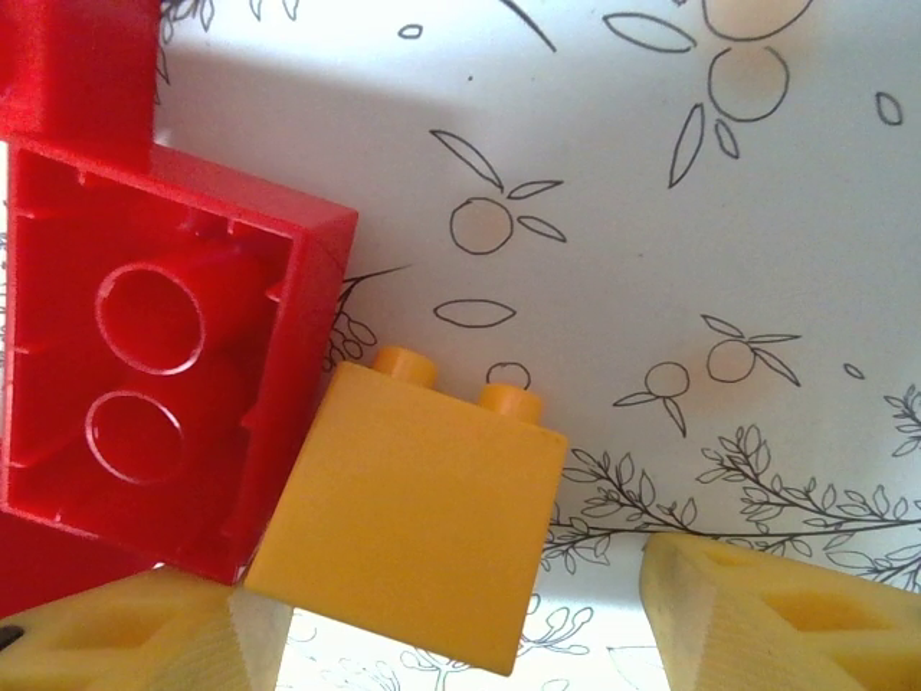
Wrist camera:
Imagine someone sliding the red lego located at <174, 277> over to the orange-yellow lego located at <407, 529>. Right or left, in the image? right
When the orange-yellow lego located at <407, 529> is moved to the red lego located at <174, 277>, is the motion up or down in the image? up
